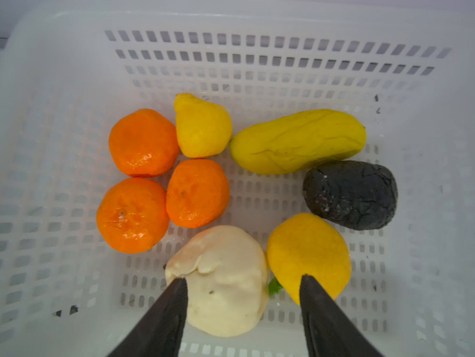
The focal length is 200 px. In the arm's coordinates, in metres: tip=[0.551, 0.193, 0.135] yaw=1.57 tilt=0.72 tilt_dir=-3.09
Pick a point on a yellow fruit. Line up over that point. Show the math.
Yellow fruit: at (307, 248)
Going straight down, the gripper lands at: (242, 269)
Error right in the picture ≈ 0.046 m
Error up in the picture ≈ 0.012 m
Picture right, in the arm's axes = (cos(yaw), sin(yaw)) = (cos(1.57), sin(1.57)) = (0.001, 1.000)
Picture up, in the arm's axes = (-sin(yaw), cos(yaw)) = (-1.000, 0.001)
Move = error right · picture right + error up · picture up = 0.046 · (0.001, 1.000) + 0.012 · (-1.000, 0.001) = (-0.012, 0.046) m
New position = tip + move = (0.551, 0.193) + (-0.012, 0.046) = (0.539, 0.239) m
Length of the move = √((-0.012)² + 0.046²) = 0.048 m
Lined up before the move (within 0.02 m)? 0.048 ≥ 0.02, so no
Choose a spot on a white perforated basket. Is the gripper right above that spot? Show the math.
White perforated basket: at (426, 73)
Going straight down, the gripper lands at: (242, 269)
Error right in the picture ≈ 0.145 m
Error up in the picture ≈ 0.134 m
Picture right, in the arm's axes = (cos(yaw), sin(yaw)) = (cos(1.57), sin(1.57)) = (0.001, 1.000)
Picture up, in the arm's axes = (-sin(yaw), cos(yaw)) = (-1.000, 0.001)
Move = error right · picture right + error up · picture up = 0.145 · (0.001, 1.000) + 0.134 · (-1.000, 0.001) = (-0.134, 0.145) m
New position = tip + move = (0.551, 0.193) + (-0.134, 0.145) = (0.417, 0.338) m
Length of the move = √((-0.134)² + 0.145²) = 0.197 m
Lined up (within 0.02 m)? 0.197 ≥ 0.02, so no
